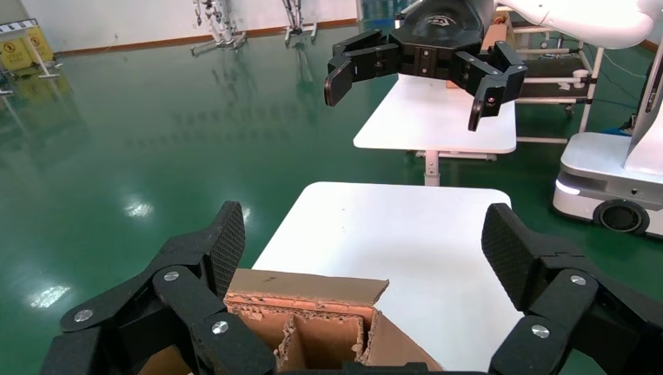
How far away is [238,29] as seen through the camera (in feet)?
18.49

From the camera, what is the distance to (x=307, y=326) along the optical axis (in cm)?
39.8

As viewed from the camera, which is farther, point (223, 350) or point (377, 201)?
point (377, 201)

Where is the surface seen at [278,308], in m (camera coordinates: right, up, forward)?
(-0.056, -0.130, 0.404)

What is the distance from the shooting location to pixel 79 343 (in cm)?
8.5

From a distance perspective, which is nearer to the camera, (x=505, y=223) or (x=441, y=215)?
(x=505, y=223)

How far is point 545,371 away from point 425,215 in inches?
32.64

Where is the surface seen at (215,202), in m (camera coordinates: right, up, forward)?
(-0.717, -0.096, 2.376)

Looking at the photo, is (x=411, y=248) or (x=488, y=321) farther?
(x=411, y=248)

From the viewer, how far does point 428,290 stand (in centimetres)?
70.6

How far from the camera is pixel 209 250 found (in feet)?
0.40

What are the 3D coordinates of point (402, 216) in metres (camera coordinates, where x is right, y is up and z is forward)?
(0.169, -0.069, 0.891)

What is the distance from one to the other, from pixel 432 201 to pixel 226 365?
886 millimetres

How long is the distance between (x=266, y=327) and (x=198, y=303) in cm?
34.6

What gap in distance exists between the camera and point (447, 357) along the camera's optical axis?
58.8cm

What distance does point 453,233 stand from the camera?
0.82 meters

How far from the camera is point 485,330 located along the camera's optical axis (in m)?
0.62

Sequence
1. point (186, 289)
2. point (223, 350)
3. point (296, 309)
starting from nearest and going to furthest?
point (223, 350) < point (186, 289) < point (296, 309)

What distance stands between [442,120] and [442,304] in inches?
29.66

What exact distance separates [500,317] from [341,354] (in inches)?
14.48

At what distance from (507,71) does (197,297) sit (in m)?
0.26

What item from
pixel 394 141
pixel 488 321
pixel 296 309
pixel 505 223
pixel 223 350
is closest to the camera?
pixel 223 350

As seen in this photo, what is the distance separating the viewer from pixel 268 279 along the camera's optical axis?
475 millimetres
